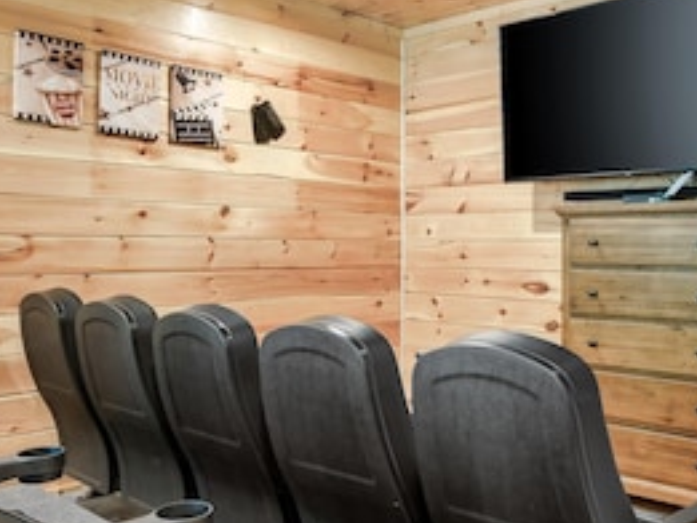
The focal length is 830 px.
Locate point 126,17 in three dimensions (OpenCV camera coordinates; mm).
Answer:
(-1006, -1128, 3972)

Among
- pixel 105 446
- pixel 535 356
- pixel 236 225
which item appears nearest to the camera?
pixel 535 356

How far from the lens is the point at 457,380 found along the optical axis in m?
1.48

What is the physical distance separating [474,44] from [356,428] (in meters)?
3.55

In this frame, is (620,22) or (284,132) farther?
(284,132)

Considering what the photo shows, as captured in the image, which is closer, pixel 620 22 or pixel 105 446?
pixel 105 446

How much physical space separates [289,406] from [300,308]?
2.69 metres

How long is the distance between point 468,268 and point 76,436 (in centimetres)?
249

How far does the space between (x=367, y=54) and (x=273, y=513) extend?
3404 mm

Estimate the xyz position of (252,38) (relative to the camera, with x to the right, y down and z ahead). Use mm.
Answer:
(-486, -1171, 4451)

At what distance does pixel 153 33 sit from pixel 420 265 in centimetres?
205

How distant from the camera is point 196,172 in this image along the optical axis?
13.7ft

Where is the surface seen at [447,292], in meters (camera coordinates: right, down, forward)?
(0.61, 0.19, 4.96)

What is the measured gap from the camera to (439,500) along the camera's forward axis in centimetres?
163

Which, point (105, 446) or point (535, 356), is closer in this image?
point (535, 356)

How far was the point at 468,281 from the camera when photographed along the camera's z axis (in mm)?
4845

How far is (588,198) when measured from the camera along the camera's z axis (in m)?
3.99

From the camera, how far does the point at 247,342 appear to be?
2181 millimetres

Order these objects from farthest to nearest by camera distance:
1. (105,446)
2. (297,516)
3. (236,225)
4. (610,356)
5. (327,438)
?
(236,225), (610,356), (105,446), (297,516), (327,438)

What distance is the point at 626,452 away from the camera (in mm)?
3462

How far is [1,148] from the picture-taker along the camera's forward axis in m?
3.57

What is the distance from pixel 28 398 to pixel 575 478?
284 cm

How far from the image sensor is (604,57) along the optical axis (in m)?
3.88
